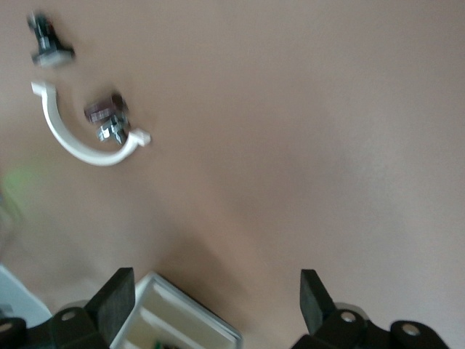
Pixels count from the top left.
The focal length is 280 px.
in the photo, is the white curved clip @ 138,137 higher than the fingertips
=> yes
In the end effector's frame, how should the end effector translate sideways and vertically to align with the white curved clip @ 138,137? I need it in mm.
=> left 146 mm, up 101 mm
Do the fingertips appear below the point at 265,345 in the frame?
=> no
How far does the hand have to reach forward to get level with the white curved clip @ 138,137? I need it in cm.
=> approximately 30.0 cm
